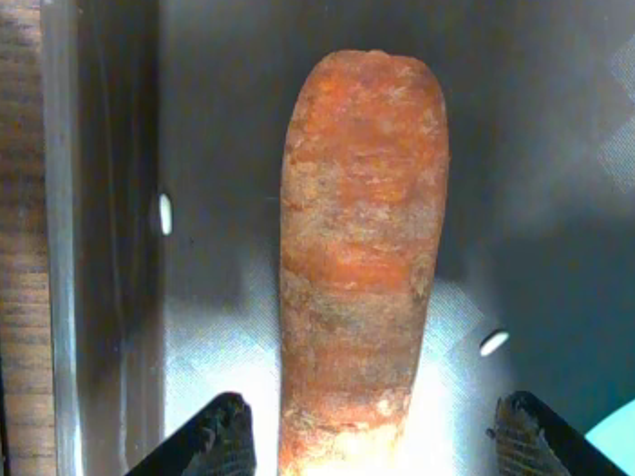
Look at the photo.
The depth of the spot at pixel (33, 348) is 12.1 centimetres.
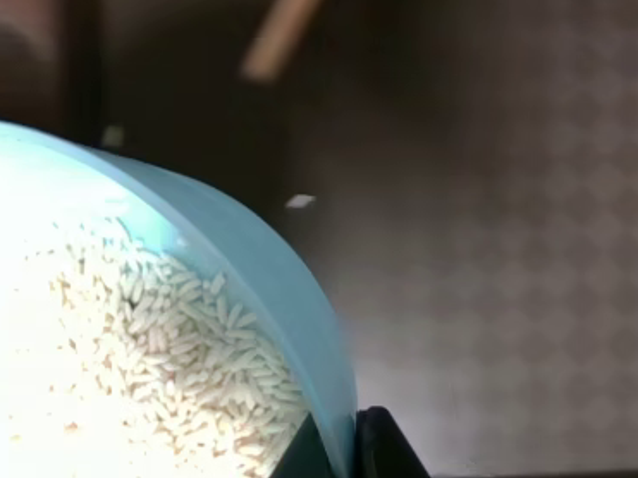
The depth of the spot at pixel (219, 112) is 19.8 centimetres.
